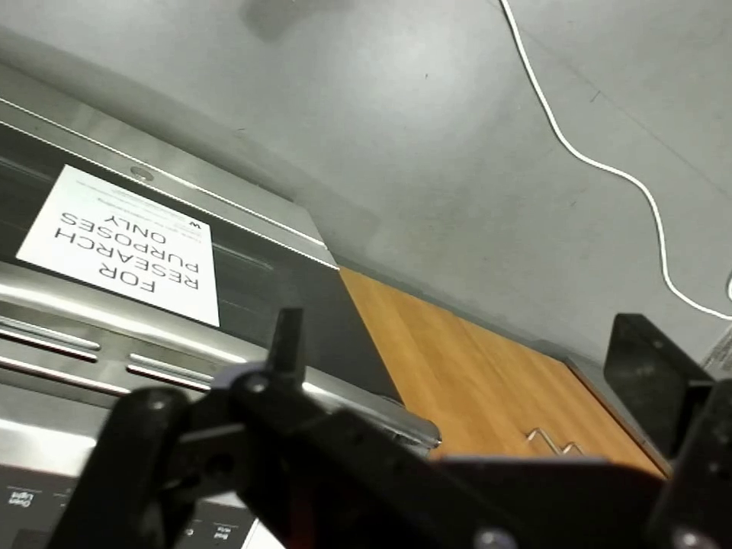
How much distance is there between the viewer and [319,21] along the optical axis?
1166 mm

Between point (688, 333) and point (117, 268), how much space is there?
1928 millimetres

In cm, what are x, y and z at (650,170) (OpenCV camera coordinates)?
(78.6, -28.9, 156.4)

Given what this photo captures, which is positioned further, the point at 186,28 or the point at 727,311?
the point at 727,311

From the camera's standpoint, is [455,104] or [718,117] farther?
[718,117]

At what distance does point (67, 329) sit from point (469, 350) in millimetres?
1031

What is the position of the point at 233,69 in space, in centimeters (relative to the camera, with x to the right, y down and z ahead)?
(-27.6, -42.9, 116.3)

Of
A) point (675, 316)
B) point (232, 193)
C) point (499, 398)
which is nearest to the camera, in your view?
point (232, 193)

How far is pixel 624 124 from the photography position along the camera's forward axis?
1.472m

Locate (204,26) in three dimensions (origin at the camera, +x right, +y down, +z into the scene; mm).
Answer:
(-320, -493, 1107)

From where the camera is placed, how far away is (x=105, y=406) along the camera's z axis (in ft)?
1.378

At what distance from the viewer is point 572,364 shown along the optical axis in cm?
174.0

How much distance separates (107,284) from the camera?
57.9cm

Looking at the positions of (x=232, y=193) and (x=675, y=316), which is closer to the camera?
(x=232, y=193)

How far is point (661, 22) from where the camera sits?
1361mm

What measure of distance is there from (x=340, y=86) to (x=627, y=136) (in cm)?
79.3

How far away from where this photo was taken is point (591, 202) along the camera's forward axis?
5.128 feet

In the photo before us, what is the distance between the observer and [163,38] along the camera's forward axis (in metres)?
1.096

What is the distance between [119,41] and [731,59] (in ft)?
4.843

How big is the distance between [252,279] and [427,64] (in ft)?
2.433

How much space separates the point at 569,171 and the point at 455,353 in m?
0.602

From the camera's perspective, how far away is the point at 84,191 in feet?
2.473

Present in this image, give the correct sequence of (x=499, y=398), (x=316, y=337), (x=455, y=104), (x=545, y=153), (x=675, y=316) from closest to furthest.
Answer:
(x=316, y=337) < (x=499, y=398) < (x=455, y=104) < (x=545, y=153) < (x=675, y=316)
